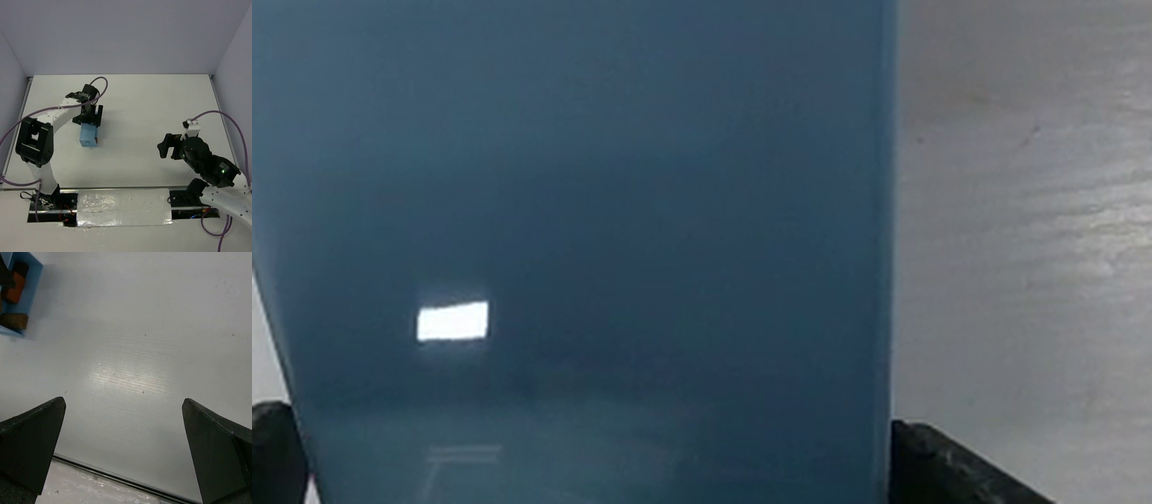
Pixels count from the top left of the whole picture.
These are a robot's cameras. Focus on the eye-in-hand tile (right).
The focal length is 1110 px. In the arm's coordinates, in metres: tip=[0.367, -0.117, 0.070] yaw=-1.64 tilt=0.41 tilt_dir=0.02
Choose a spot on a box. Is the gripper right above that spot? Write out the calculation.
Box: at (578, 477)
Going straight down, the gripper lands at: (585, 438)
Offset right in the picture ≈ 0.000 m
Offset up in the picture ≈ 0.003 m
Picture right, in the arm's axes = (cos(yaw), sin(yaw)) = (cos(-1.64), sin(-1.64)) = (-0.069, -0.998)
Picture up, in the arm's axes = (-sin(yaw), cos(yaw)) = (0.998, -0.069)
Move = offset right × picture right + offset up × picture up = 0.000 × (-0.069, -0.998) + 0.003 × (0.998, -0.069) = (0.003, 0.000) m
Target = tip + move = (0.367, -0.117) + (0.003, 0.000) = (0.370, -0.117) m
Distance to move = √(0.003² + 0.000²) = 0.003 m
Lined up (within 0.02 m)? 0.003 < 0.02, so yes
